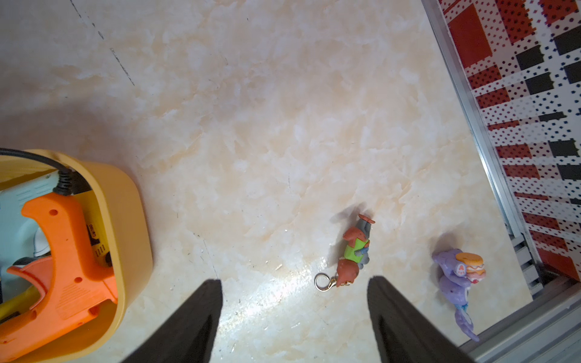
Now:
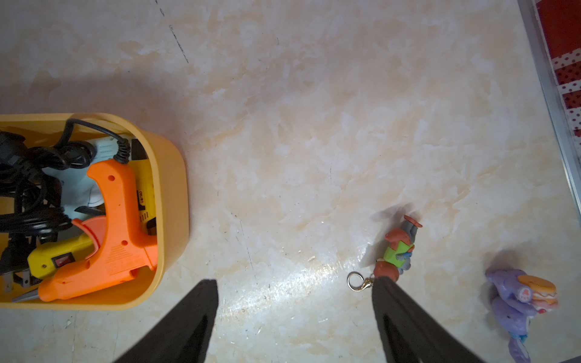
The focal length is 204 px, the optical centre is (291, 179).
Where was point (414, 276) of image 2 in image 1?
[373, 268]
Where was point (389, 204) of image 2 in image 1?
[345, 205]
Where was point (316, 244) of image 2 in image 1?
[282, 252]
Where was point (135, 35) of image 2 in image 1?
[71, 59]
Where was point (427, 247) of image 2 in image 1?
[381, 240]
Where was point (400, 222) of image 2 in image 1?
[356, 221]
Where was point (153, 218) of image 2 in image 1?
[109, 249]
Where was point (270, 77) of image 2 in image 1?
[222, 96]
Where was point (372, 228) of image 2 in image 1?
[332, 230]
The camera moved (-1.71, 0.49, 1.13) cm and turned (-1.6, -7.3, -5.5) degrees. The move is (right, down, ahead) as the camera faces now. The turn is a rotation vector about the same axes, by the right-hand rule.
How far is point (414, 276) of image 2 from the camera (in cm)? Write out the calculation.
Same point in image 1: (373, 268)
Lens distortion: small, but non-square pixels can throw off triangulation
Depth ≈ 24.5 cm
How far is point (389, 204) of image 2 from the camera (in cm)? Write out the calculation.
Same point in image 1: (345, 205)
Lens distortion: small
With the camera's turn undone = (345, 205) rotated by (1.6, 7.3, 5.5) degrees = (371, 207)
Disparity in x = 371 - 389 = -18 px
Pixels from centre = 371 - 291 = 80 px
Depth = (focal length * move right - pixels from centre * move ahead) / disparity = (204 * (-1.71) - 80 * 1.13) / (-18) = (-348.84 - 90.4) / (-18) = -439.24 / (-18) = 24.4 cm
